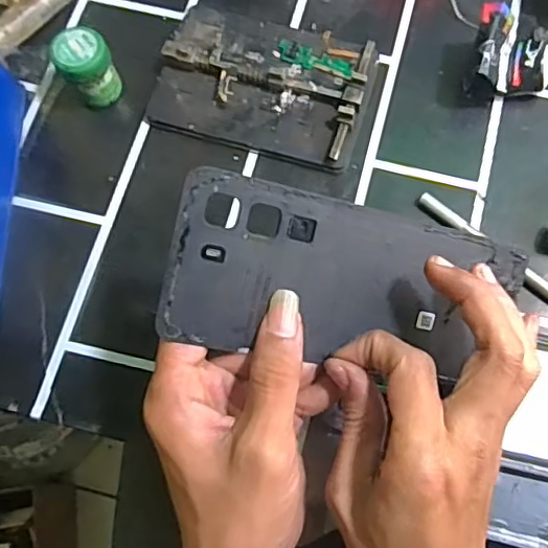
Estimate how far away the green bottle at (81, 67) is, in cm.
36.8
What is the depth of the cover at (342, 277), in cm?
27.3
